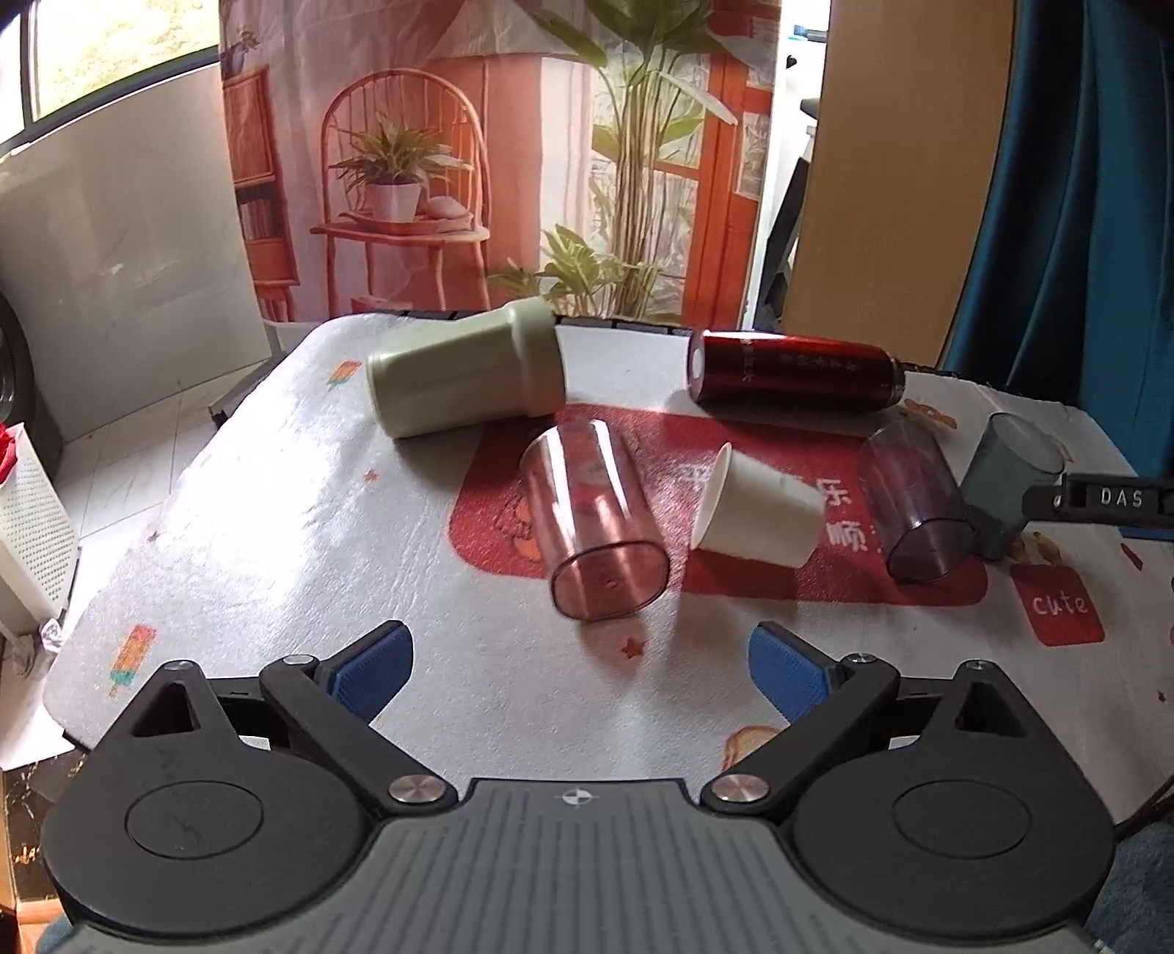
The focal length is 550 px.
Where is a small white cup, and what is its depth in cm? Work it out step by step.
Location: (756, 511)
Opposite edges: (746, 557), (778, 471)
Size in pixels = sqrt((778 - 746)**2 + (557 - 471)**2) = 92 px
Real size ~ 5.3 cm
Distance = focal length * real size / size in pixels = 550 * 5.3 / 92 = 31.7 cm
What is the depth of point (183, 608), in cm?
27.5
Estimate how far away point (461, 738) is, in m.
0.24
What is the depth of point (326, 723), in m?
0.07
